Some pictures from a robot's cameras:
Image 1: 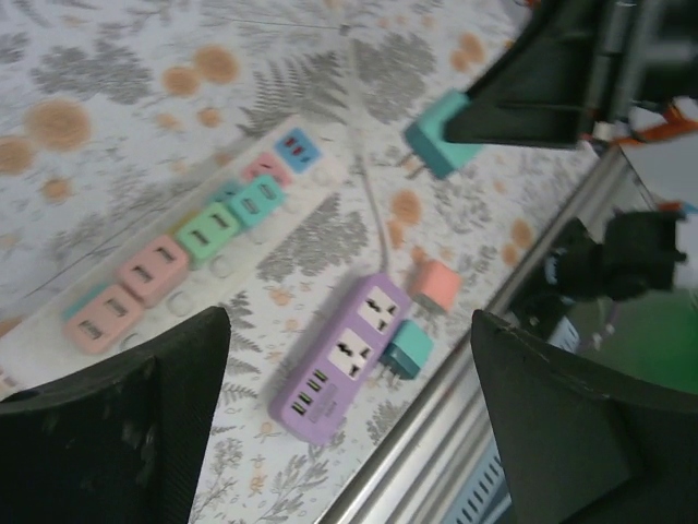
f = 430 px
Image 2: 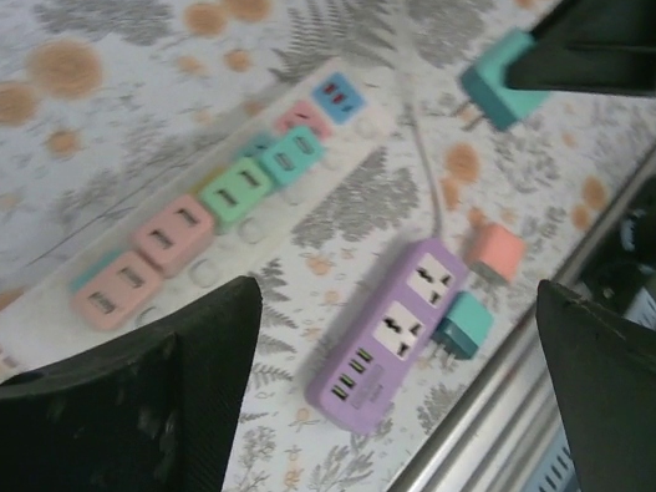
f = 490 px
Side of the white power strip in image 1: left.
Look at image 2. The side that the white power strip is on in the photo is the left.
